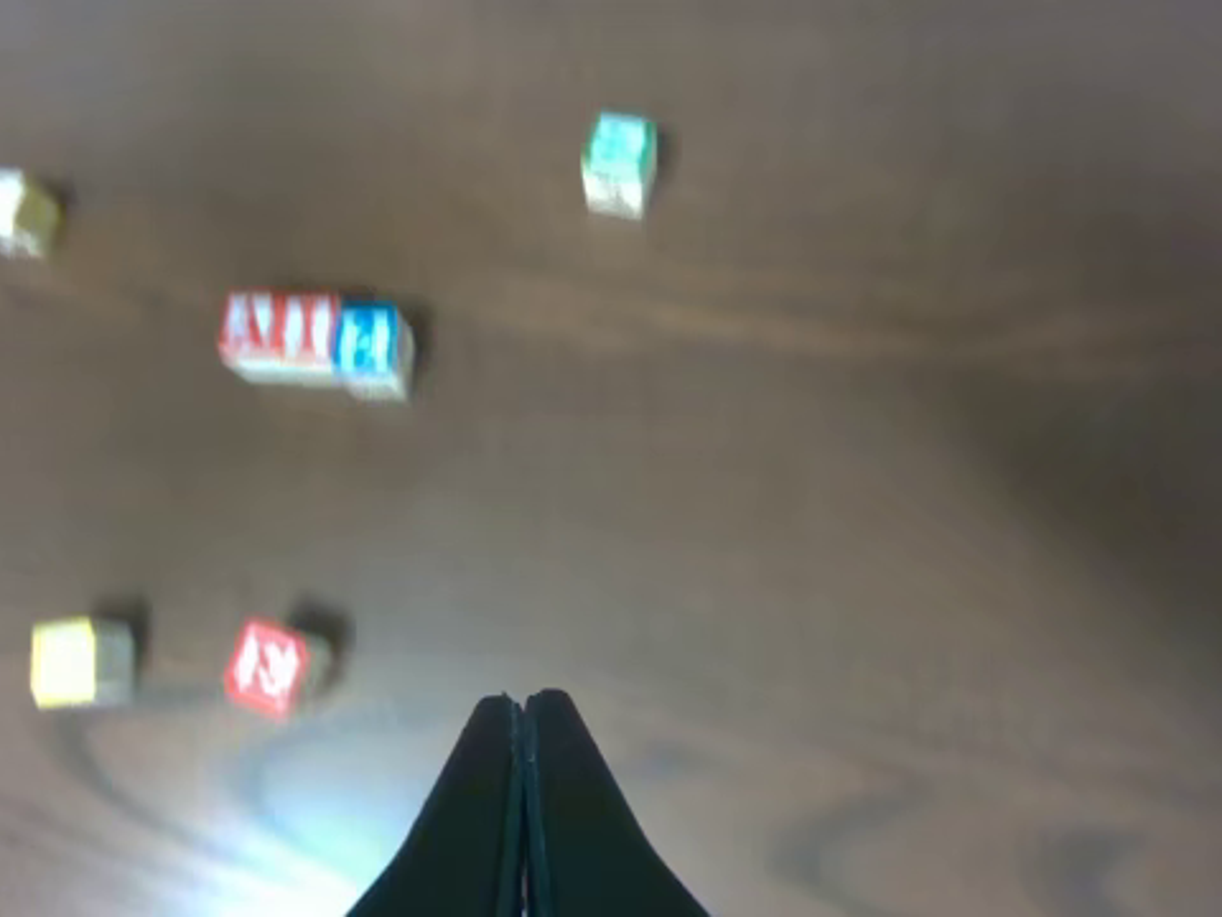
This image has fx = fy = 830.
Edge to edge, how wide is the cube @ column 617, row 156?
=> 34mm
